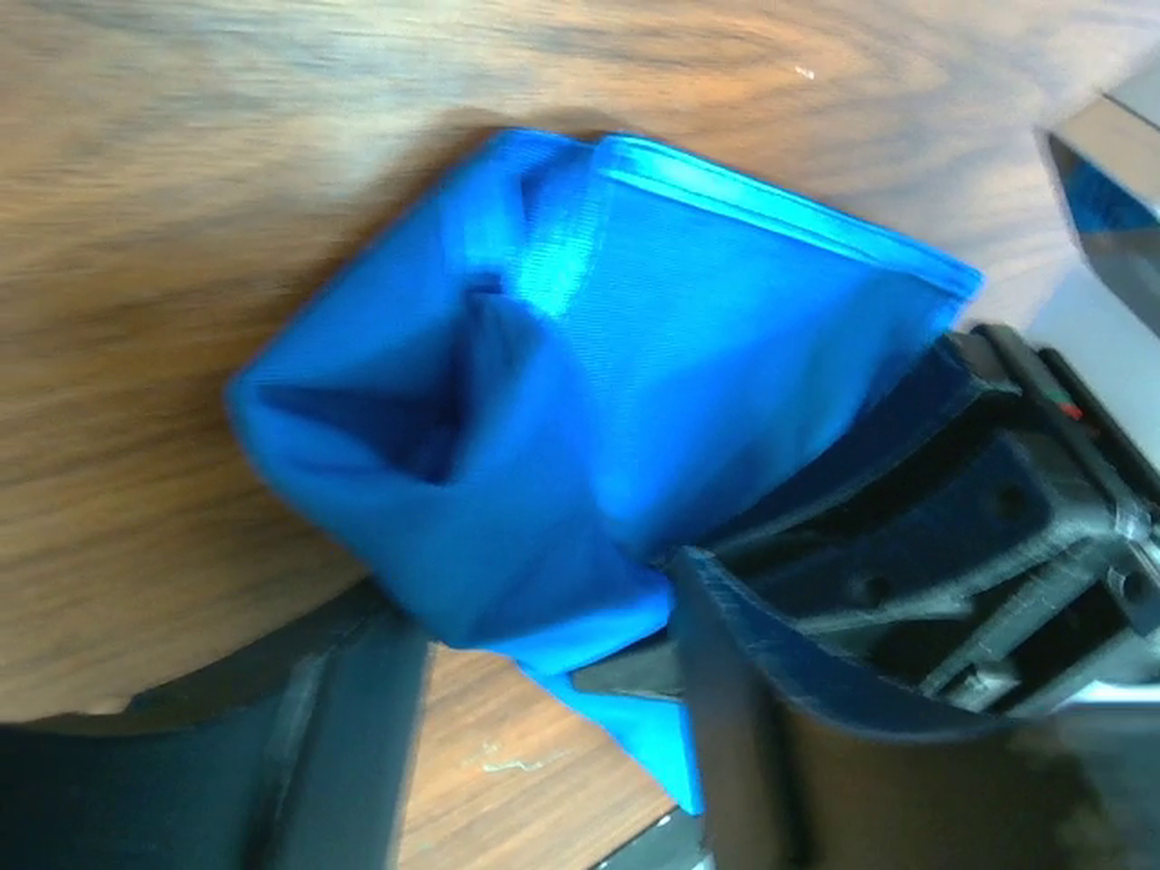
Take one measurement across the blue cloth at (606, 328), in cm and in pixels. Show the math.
True size ≈ 9.8 cm
Opposite edges: (441, 638), (698, 159)
Size in pixels = sqrt((698 - 441)^2 + (638 - 159)^2) = 544 px
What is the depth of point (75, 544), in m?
0.103
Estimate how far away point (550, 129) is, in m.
0.111
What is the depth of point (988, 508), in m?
0.133
